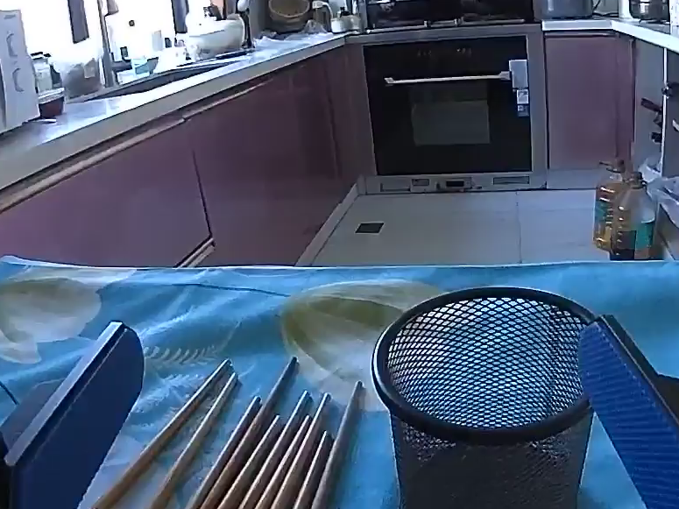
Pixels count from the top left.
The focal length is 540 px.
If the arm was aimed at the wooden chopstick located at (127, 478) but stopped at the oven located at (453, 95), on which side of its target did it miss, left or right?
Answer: Right.
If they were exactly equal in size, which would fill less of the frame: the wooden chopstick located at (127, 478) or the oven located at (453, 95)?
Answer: The oven.
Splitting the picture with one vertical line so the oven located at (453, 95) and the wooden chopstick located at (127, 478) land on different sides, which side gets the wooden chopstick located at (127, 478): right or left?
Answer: Left.
